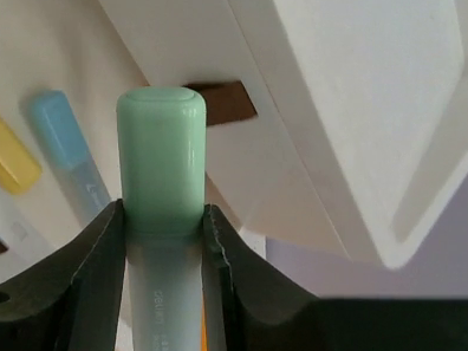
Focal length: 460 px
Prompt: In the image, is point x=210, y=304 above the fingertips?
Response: No.

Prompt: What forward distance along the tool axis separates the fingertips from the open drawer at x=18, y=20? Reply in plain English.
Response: Looking down the gripper's axis, the fingertips are behind the open drawer at x=18, y=20 by 142 mm.

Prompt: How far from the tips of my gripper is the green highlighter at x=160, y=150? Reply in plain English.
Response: Distance from the claw tips to the green highlighter at x=160, y=150 is estimated at 31 mm.

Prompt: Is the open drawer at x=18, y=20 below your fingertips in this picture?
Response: No.

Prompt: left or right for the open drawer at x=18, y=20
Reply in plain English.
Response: To line up with the open drawer at x=18, y=20, the gripper must shift left.

